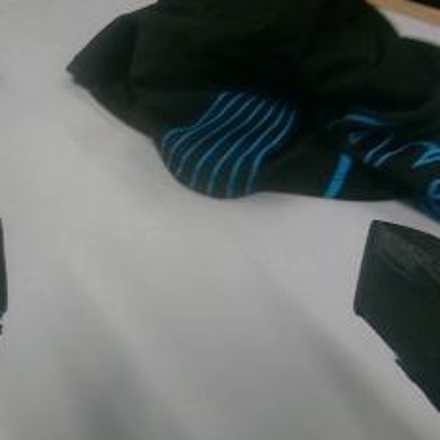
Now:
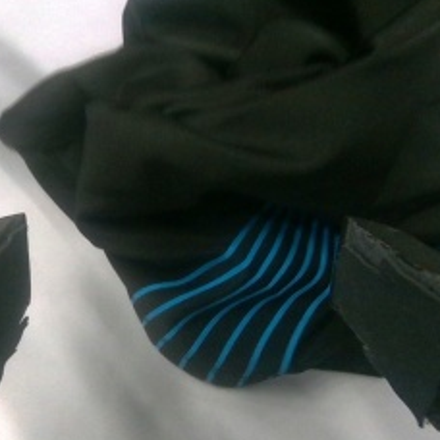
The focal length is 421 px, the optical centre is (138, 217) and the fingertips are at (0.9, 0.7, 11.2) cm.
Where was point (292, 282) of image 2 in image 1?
[260, 124]
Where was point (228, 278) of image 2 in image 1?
[219, 117]
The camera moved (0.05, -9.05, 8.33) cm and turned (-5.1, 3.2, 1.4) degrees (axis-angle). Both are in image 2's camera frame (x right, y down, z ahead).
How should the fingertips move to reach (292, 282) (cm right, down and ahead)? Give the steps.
In image 1: (260, 124)
Lens distortion: small
Without the rotation = (260, 124) rotated by (5.1, -3.2, -1.4) degrees = (235, 83)
Shift in y = 83 - 282 = -199 px
Pixels from centre = 83 - 217 = -134 px
Depth = (focal length * move down - pixels from centre * move ahead) / shift = (421 * (-9.05) - (-134) * 8.33) / (-199) = (-3810.05 - (-1116.22)) / (-199) = -2693.83 / (-199) = 13.5 cm
Right of the camera = (x - centre x) * depth / focal length = (292 - 138) * 13.5 / 421 = 4.9 cm
Down from the camera = (y - centre y) * depth / focal length = (282 - 217) * 13.5 / 421 = 2.1 cm
Offset = (right, down, depth) - fingertips = (4.9, 2.1, 13.5) - (0.9, 0.7, 11.2) = (4.0, 1.4, 2.3) cm
If I closed now, would that point be between the fingertips? no
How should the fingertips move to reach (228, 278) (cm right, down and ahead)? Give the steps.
In image 1: (219, 117)
Lens distortion: small
Without the rotation = (219, 117) rotated by (5.1, -3.2, -1.4) degrees = (194, 76)
Shift in y = 76 - 278 = -202 px
Pixels from centre = 76 - 217 = -141 px
Depth = (focal length * move down - pixels from centre * move ahead) / shift = (421 * (-9.05) - (-141) * 8.33) / (-202) = (-3810.05 - (-1174.53)) / (-202) = -2635.52 / (-202) = 13.0 cm
Right of the camera = (x - centre x) * depth / focal length = (228 - 138) * 13.0 / 421 = 2.8 cm
Down from the camera = (y - centre y) * depth / focal length = (278 - 217) * 13.0 / 421 = 1.9 cm
Offset = (right, down, depth) - fingertips = (2.8, 1.9, 13.0) - (0.9, 0.7, 11.2) = (1.9, 1.2, 1.8) cm
If I closed now, would that point be between the fingertips? maybe
